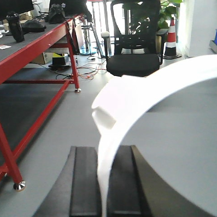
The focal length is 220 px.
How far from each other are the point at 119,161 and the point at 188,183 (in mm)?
1441

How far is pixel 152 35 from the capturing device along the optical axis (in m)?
2.297

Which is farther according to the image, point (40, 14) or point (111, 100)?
point (40, 14)

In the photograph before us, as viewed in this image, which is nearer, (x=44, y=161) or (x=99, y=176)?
(x=99, y=176)

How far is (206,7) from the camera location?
8.340ft

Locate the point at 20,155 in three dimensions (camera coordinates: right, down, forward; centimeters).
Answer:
(-69.3, 36.7, 177.1)

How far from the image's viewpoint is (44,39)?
5.900 ft

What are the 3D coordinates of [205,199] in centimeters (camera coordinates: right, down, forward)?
(53.8, 50.2, 128.9)

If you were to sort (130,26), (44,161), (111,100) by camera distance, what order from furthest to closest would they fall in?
(130,26)
(44,161)
(111,100)

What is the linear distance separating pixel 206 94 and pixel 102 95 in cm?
238.2

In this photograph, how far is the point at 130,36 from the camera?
2355mm

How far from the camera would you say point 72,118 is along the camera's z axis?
2141 millimetres

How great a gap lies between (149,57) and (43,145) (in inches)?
50.46

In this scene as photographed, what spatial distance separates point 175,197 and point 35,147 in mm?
1895

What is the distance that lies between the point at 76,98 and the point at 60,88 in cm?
20.2

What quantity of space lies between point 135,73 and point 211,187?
3.597ft

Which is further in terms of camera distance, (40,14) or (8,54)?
(40,14)

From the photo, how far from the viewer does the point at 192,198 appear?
130.5 centimetres

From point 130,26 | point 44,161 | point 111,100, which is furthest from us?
point 130,26

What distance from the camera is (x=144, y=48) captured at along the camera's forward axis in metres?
2.375

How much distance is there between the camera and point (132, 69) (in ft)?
6.658

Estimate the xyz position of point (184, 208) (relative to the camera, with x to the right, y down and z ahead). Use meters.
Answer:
(0.022, 0.029, 0.067)

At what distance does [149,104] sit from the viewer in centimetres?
8.3
